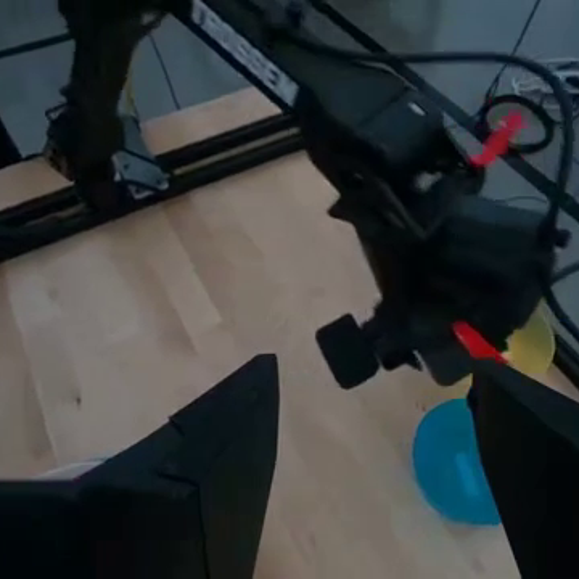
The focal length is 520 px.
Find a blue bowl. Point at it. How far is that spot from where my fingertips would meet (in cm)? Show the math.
Where the fingertips would meet: pixel (369, 380), depth ≈ 10.9 cm
Blue bowl: pixel (446, 455), depth ≈ 52.3 cm
Ahead = object depth − fingertip depth = 52.3 − 10.9 = 41.4 cm
Right of the fingertips ≈ 11.8 cm
Down from the fingertips ≈ 14.7 cm
Total distance = √(ahead² + right² + down²) = √(41.4² + 11.8² + 14.7²) = 45.5 cm
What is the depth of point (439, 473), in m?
0.513
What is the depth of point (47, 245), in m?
0.689
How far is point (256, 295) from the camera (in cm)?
64.1
